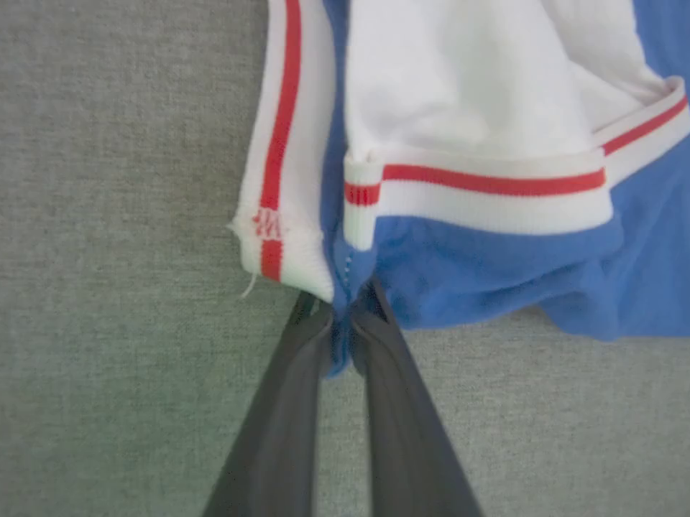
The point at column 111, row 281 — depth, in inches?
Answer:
Approx. 3.7in
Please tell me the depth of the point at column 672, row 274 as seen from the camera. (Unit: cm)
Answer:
Approx. 13.0cm
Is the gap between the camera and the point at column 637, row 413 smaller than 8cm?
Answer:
No
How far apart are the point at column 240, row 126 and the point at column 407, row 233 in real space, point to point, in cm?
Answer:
Approx. 5.8cm
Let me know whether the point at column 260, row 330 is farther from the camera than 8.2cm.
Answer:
Yes
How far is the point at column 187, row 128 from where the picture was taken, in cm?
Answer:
Approx. 9.6cm
